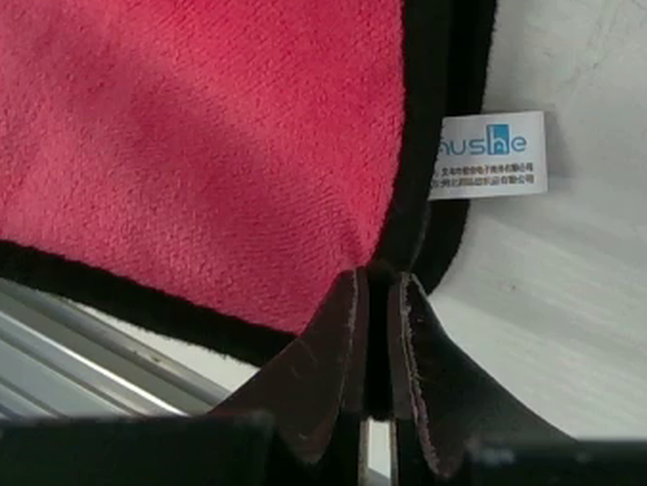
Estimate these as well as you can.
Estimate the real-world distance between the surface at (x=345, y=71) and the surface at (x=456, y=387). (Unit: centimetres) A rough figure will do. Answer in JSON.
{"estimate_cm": 11}
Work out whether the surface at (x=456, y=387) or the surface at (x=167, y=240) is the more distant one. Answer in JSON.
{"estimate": "surface at (x=167, y=240)"}
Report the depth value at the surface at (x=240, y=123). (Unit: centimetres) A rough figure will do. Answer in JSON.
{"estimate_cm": 20}
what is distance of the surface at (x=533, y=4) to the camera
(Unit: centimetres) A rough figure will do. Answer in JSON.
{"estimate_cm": 17}
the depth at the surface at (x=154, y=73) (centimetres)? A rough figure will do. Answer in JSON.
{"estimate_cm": 21}
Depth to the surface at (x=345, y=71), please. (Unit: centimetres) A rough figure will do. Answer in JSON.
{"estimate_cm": 18}
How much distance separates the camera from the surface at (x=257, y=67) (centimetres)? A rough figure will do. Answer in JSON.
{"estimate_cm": 19}
